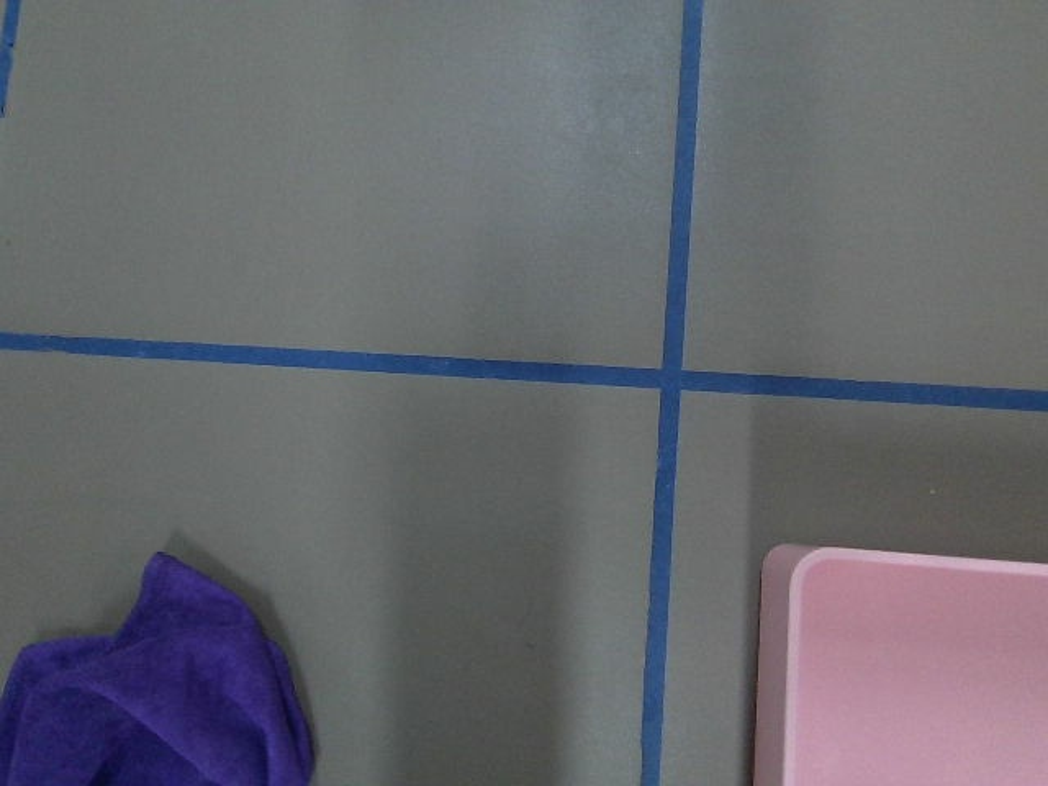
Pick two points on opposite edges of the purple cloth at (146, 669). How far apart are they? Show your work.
Actual span ≈ 15.4 cm
Edge pixels: (13, 669), (289, 669)
Span in the image = 289 - 13 = 276 px
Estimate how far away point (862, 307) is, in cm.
37.9
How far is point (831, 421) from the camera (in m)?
0.376
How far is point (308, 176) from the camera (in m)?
0.421
